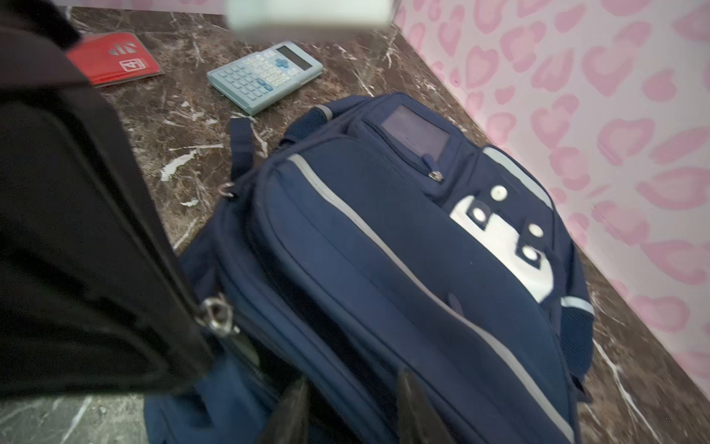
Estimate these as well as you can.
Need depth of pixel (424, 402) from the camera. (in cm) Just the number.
7.9

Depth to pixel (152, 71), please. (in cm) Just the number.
32.2

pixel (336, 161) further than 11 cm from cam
Yes.

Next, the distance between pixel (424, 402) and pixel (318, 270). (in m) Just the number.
0.064

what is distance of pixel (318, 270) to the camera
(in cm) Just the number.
11.9

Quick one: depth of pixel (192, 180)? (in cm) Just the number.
27.6

